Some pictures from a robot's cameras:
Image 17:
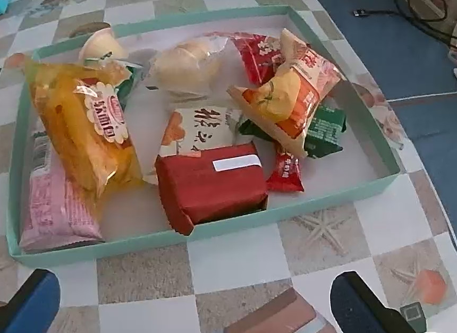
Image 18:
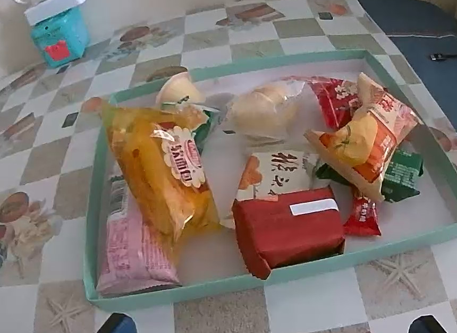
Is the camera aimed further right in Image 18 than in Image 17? no
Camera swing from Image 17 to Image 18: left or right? left
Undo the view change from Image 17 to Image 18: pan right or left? right
